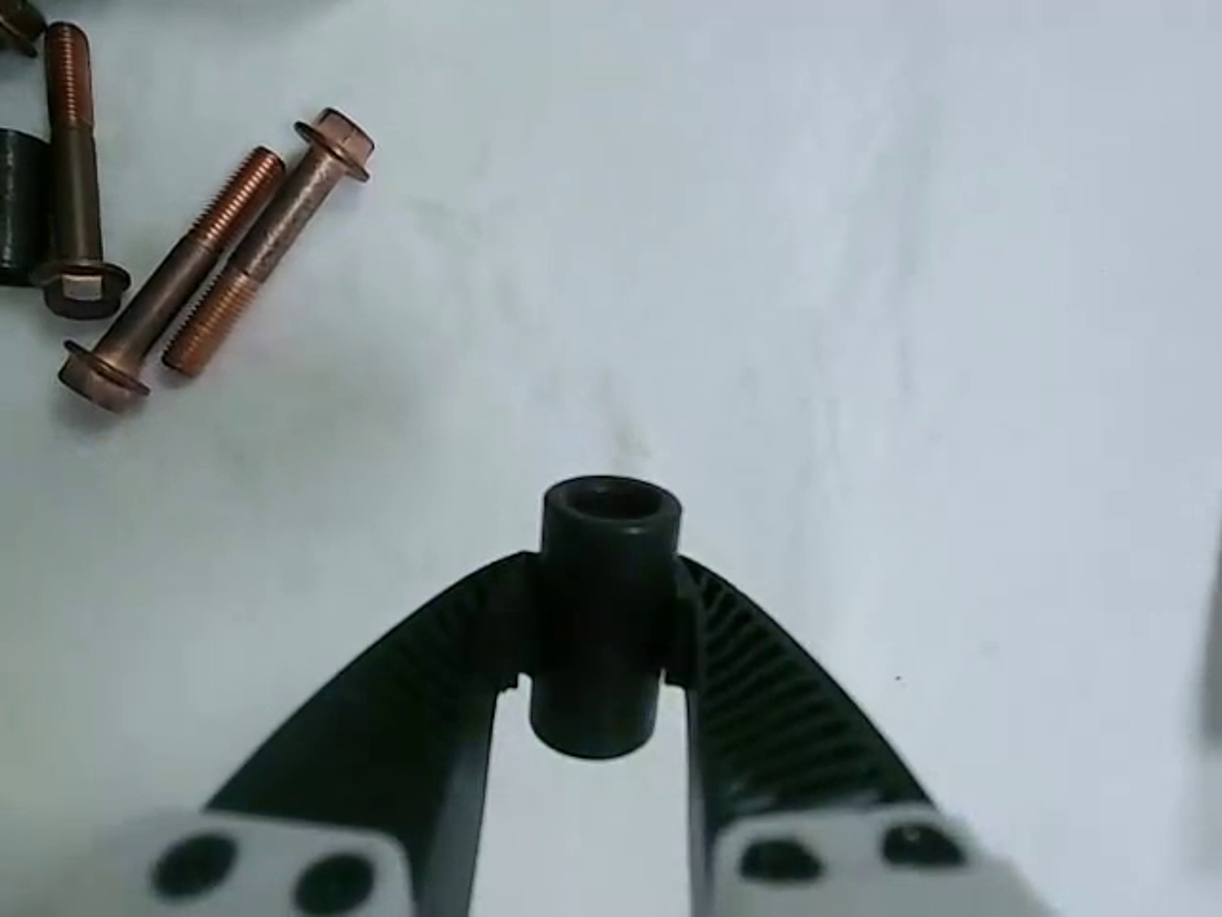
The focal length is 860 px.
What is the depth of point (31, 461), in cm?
21.2
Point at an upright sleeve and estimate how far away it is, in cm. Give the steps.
Pixel: (608, 612)
Endpoints: (596, 759), (614, 475)
Span in pixels = √((614 − 596)² + (759 − 475)²) = 285 px
Actual span ≈ 4.4 cm
Depth = focal length × actual span ÷ span in pixels = 860 × 4.4 ÷ 285 = 13.3 cm
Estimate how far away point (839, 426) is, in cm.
22.8
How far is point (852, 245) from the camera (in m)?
0.231
